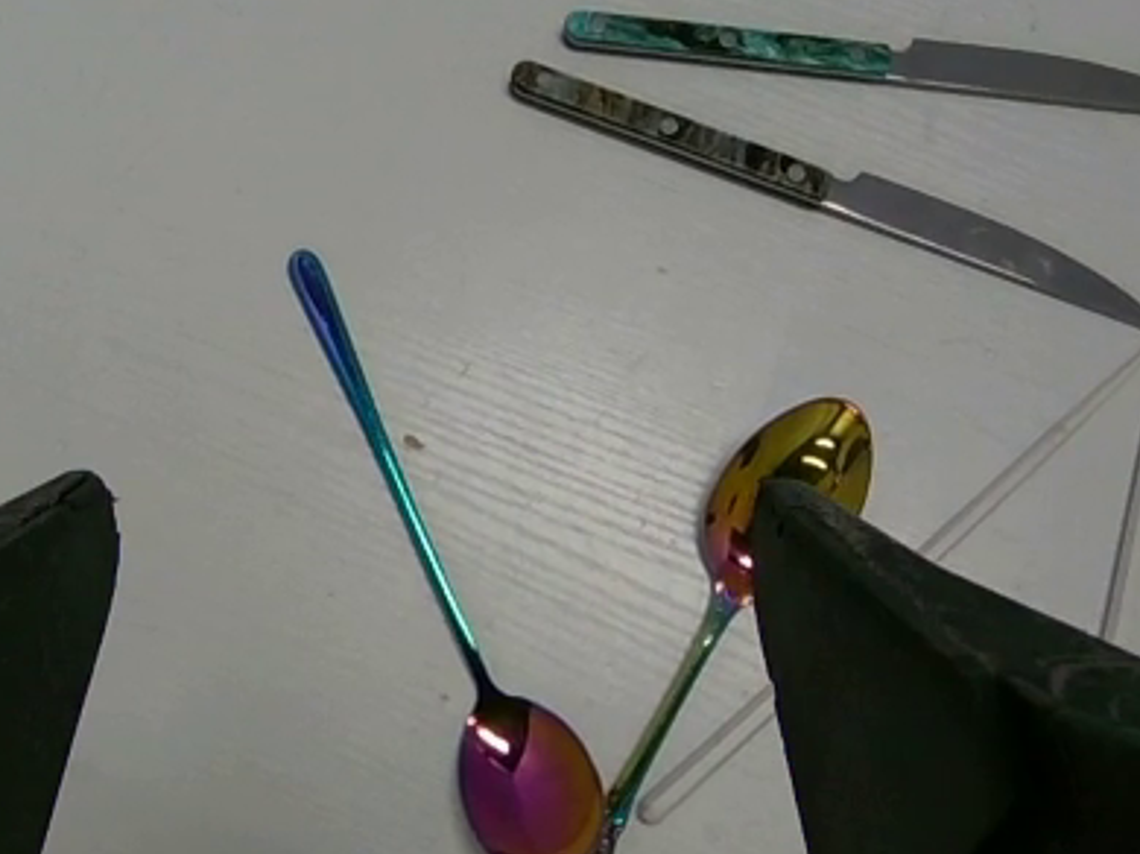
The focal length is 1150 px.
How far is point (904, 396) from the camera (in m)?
0.38
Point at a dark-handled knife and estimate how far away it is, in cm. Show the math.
Pixel: (878, 203)
Opposite edges: (512, 72), (1136, 298)
Span in the image = √((1136 - 512)² + (298 - 72)²) = 664 px
True span ≈ 22.6 cm
Depth = focal length · true span / span in the image = 1150 · 22.6 / 664 = 39.1 cm
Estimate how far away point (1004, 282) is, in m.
0.39
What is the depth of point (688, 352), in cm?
37.9
